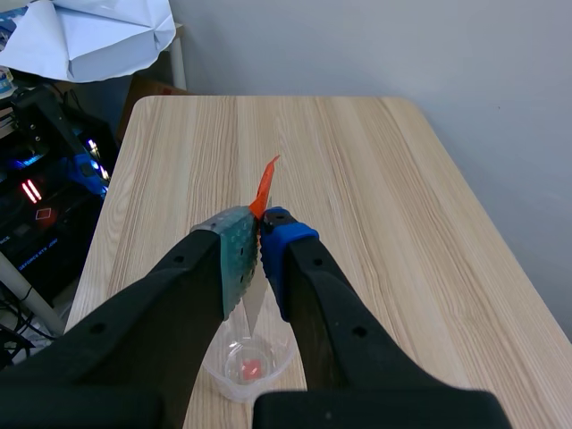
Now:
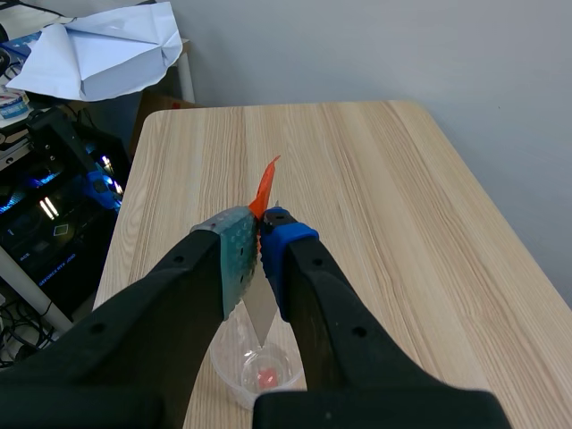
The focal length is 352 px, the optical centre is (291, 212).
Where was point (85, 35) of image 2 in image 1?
[74, 13]
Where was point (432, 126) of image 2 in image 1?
[423, 125]
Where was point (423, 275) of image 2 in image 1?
[409, 272]
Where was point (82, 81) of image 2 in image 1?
[70, 61]
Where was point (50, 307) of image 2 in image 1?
[30, 292]
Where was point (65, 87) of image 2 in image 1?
[52, 66]
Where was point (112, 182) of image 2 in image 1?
[98, 167]
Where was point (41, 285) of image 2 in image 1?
[21, 269]
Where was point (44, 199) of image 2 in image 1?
[26, 182]
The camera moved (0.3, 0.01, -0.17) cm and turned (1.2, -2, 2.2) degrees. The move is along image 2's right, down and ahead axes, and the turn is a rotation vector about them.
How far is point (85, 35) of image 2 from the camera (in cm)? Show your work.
In image 1: (74, 13)
Lens distortion: small
Without the rotation = (74, 13) rotated by (-1.2, 2, -2.2) degrees = (86, 35)
Parallax in x = 86 - 85 = 1 px, too small to triangulate
Depth by eye ≈ 82.8 cm
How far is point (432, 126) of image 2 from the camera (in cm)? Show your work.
In image 1: (423, 125)
Lens distortion: small
Without the rotation = (423, 125) rotated by (-1.2, 2, -2.2) degrees = (433, 126)
Parallax in x = 433 - 432 = 1 px, too small to triangulate
Depth by eye ≈ 71.4 cm
